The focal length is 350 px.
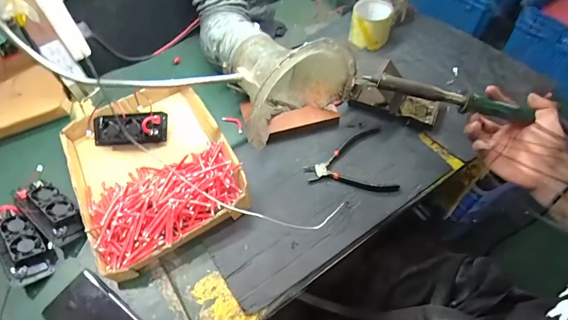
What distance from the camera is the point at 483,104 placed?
46.4 cm

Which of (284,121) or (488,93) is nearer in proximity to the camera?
(488,93)

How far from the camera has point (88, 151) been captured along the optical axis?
0.632 meters

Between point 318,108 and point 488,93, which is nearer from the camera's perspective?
point 488,93

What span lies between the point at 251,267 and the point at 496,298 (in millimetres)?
345

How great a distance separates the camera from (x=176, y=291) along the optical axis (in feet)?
1.611

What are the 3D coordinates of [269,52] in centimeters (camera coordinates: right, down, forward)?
(-2.4, -17.5, 56.4)

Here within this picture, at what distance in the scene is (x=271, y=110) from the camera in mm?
630

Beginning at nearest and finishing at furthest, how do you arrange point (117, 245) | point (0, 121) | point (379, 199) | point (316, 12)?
point (117, 245) → point (379, 199) → point (0, 121) → point (316, 12)

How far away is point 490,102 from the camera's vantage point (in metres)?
0.460

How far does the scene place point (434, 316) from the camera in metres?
0.483

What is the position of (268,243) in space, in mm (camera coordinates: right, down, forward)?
(-23, 124, 517)

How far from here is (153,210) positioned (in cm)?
50.9

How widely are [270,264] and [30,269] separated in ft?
1.128

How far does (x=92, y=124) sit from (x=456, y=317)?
0.678 meters

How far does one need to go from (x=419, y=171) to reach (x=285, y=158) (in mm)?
223

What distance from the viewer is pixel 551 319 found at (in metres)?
0.304

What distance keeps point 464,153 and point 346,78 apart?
23.2cm

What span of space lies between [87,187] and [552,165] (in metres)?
0.689

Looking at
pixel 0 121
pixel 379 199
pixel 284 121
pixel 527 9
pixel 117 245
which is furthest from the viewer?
pixel 527 9

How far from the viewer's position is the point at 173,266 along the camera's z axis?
512mm

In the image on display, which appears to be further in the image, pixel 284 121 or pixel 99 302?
pixel 284 121

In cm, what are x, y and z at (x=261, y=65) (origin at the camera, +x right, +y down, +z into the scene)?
(-3.6, -15.1, 55.4)
